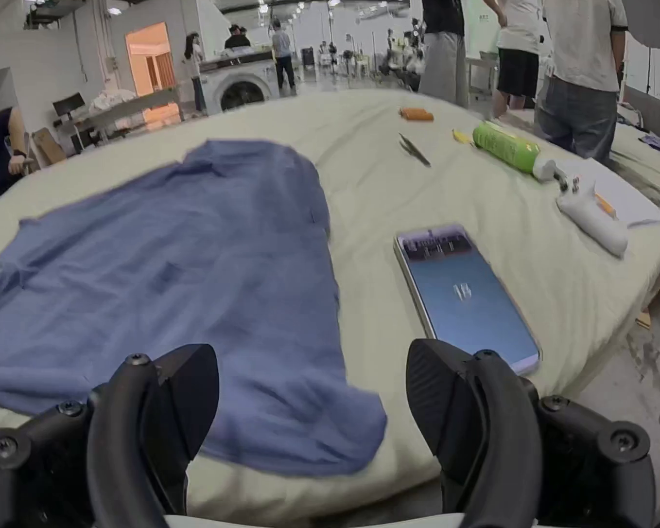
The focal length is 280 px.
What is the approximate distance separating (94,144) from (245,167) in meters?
6.417

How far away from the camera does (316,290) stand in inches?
8.26

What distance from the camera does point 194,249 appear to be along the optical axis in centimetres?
27.3

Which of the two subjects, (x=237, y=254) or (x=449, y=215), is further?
(x=449, y=215)

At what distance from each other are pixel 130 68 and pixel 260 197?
754.9cm

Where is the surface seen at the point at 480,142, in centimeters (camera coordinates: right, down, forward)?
(28.1, -21.1, 42.6)

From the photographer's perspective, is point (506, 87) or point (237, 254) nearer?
point (237, 254)

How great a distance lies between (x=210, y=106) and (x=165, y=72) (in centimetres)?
544.0

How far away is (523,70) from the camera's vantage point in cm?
144.1

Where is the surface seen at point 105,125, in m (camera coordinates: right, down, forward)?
(-1.868, -1.075, 1.573)

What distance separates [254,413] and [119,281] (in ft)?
0.699

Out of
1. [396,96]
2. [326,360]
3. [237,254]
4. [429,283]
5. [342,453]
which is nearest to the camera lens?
[342,453]

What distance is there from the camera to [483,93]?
4237 mm

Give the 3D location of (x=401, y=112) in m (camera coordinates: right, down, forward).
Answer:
(0.195, -0.394, 0.642)

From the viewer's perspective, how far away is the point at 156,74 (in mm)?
4739

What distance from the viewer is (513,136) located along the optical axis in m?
0.363

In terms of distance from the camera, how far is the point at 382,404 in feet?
0.512

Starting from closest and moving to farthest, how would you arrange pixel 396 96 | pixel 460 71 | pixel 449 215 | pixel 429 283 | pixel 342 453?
pixel 342 453 → pixel 429 283 → pixel 449 215 → pixel 396 96 → pixel 460 71

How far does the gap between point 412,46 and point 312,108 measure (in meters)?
5.579

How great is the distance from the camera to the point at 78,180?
544 millimetres

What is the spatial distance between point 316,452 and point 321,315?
9.2 cm

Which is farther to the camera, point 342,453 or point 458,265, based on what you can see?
point 458,265

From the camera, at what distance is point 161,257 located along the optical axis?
26.8cm
